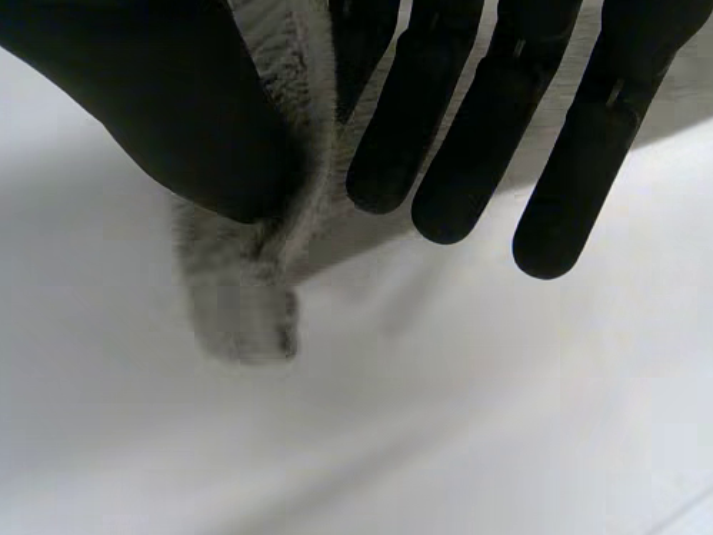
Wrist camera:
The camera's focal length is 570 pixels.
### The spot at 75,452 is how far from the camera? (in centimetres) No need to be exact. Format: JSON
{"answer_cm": 22}

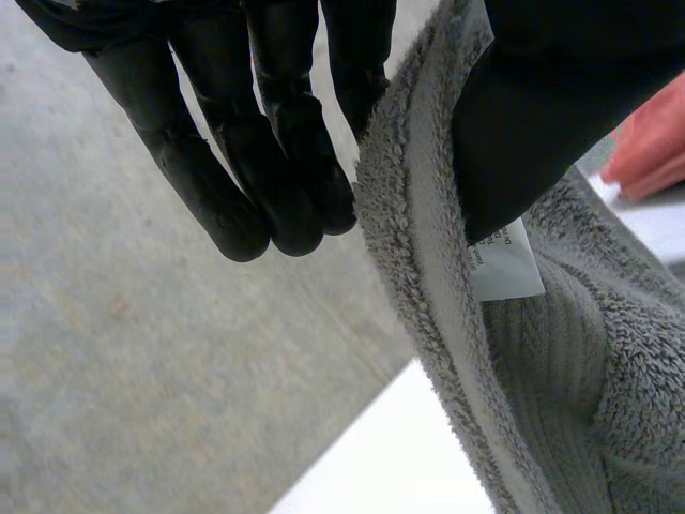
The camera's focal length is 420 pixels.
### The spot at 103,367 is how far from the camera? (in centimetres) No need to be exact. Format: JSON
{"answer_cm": 63}

